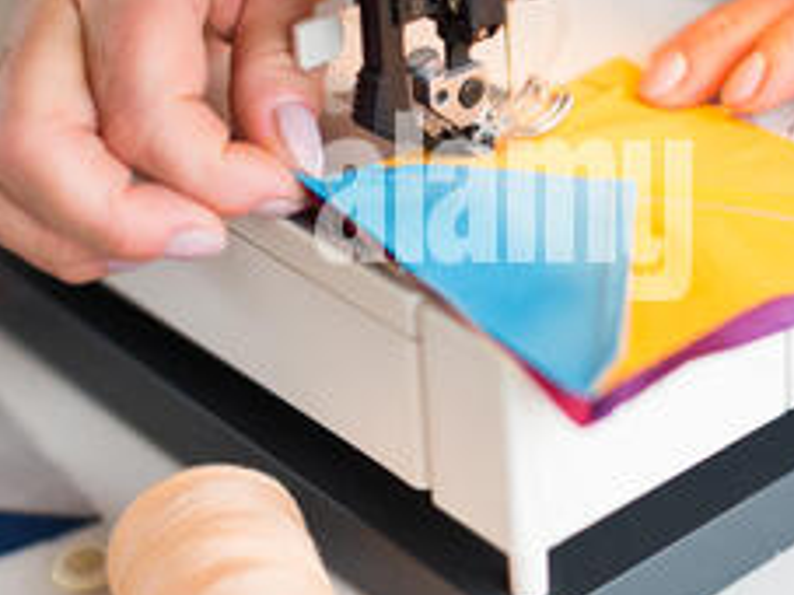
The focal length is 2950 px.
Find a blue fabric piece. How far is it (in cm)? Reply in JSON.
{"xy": [508, 253], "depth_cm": 68.5}
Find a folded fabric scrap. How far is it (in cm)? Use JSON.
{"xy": [631, 239], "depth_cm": 68.8}
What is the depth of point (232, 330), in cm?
75.5
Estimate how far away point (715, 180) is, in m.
0.716
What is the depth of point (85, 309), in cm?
81.8
